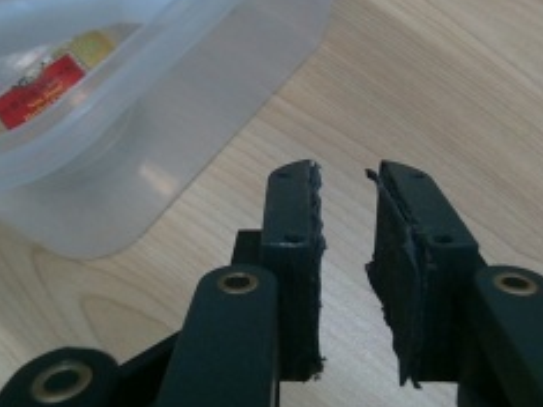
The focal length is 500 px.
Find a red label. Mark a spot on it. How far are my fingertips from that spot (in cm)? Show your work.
Where the fingertips would meet: at (341, 200), depth ≈ 11.2 cm
Red label: at (28, 98), depth ≈ 19.5 cm
Forward = object depth - fingertip depth = 19.5 - 11.2 = 8.3 cm
Right of the fingertips ≈ -11.5 cm
Down from the fingertips ≈ -3.5 cm
Straight-line distance = √(forward² + right² + down²) = √(8.3² + (-11.5)² + (-3.5)²) = 14.6 cm
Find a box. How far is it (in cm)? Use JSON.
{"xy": [79, 174], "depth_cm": 21.3}
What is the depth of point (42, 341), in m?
0.186
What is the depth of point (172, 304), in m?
0.196
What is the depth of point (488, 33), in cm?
26.4
